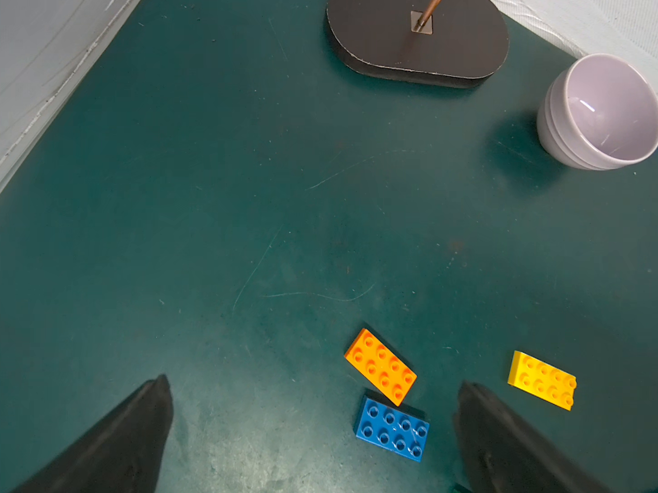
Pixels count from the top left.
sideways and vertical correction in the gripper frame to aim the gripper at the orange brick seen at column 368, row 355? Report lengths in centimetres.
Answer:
right by 5.0, down by 14.0
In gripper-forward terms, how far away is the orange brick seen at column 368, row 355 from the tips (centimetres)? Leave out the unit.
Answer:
14.6
